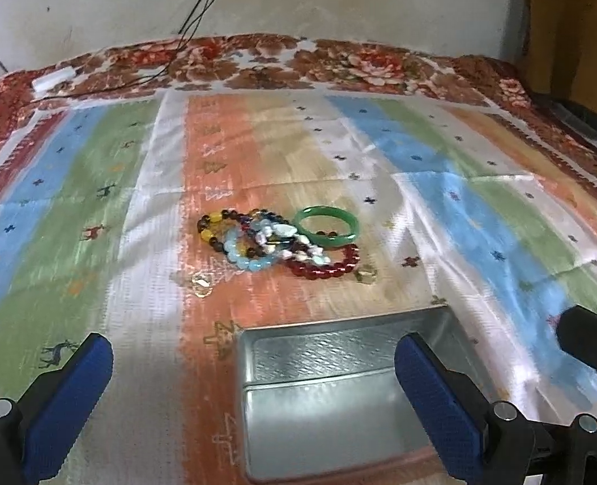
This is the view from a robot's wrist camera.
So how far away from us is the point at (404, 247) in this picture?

37 cm

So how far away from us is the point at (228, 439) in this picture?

20 cm

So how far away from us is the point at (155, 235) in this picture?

35 cm

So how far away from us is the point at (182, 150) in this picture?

51 cm

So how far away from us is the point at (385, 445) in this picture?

20 cm

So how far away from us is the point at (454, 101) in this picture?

94 cm

